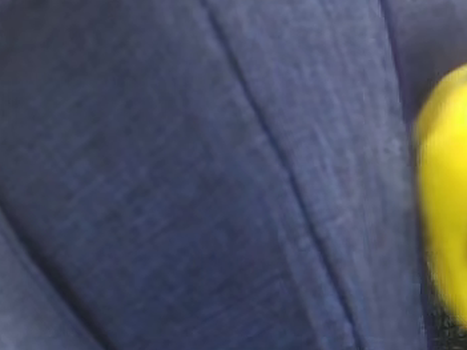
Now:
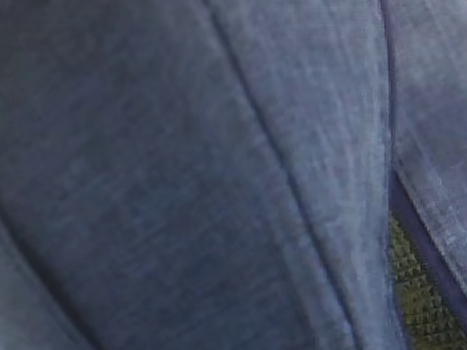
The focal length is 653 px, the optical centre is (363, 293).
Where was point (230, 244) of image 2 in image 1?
[235, 245]
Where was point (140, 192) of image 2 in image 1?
[146, 193]
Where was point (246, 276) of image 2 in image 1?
[251, 277]
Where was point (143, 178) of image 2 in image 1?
[148, 179]
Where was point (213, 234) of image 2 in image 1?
[218, 235]
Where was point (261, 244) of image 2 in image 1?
[265, 245]
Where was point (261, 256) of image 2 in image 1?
[265, 257]
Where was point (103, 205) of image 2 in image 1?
[109, 205]
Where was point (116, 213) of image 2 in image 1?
[122, 213]
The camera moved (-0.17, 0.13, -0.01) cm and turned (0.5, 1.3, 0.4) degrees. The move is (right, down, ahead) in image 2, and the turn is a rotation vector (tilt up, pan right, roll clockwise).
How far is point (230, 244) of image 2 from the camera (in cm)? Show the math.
In image 1: (235, 245)
Lens distortion: small
With the camera's turn undone = (235, 245) rotated by (-0.5, -1.3, -0.4) degrees = (219, 251)
Shift in x = 219 − 230 = -11 px
Pixels from centre = 219 − 363 = -144 px
Depth = (focal length × move right − pixels from centre × move ahead) ÷ shift = (653 × (-0.17) − (-144) × (-0.01)) ÷ (-11) = (-111.01 − 1.44) ÷ (-11) = -112.45 ÷ (-11) = 10.2 cm
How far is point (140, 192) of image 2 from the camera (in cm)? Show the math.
In image 1: (146, 193)
Lens distortion: small
With the camera's turn undone = (146, 193) rotated by (-0.5, -1.3, -0.4) degrees = (129, 200)
Shift in x = 129 − 140 = -11 px
Pixels from centre = 129 − 363 = -234 px
Depth = (focal length × move right − pixels from centre × move ahead) ÷ shift = (653 × (-0.17) − (-234) × (-0.01)) ÷ (-11) = (-111.01 − 2.34) ÷ (-11) = -113.35 ÷ (-11) = 10.3 cm
